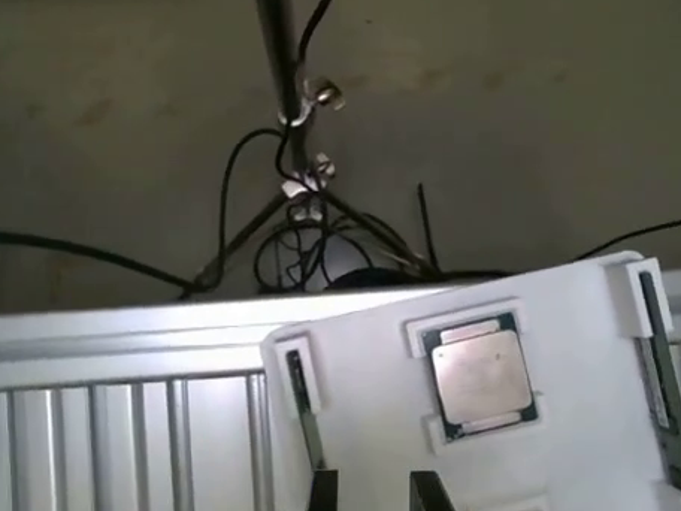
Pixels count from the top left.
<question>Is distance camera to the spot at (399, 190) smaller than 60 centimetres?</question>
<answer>No.</answer>
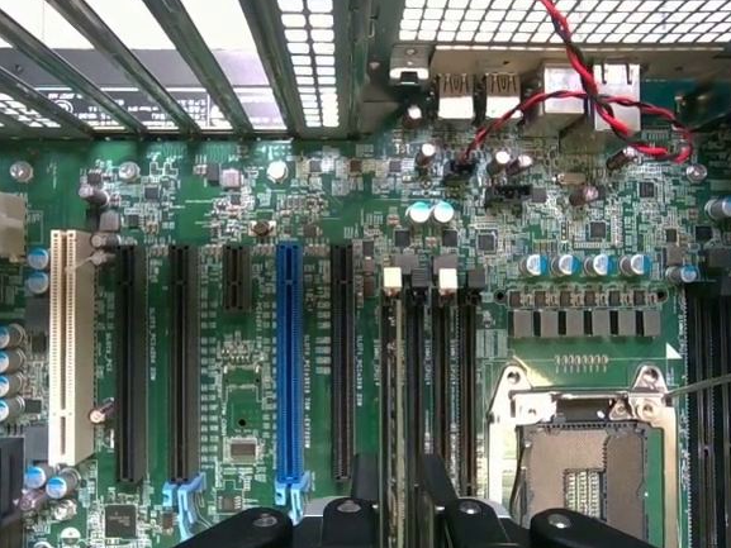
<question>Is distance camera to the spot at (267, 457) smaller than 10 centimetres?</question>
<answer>No.</answer>
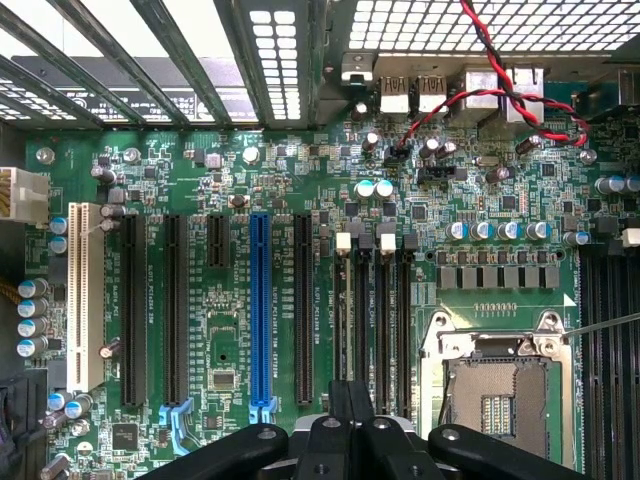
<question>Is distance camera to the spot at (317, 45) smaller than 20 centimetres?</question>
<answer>Yes.</answer>
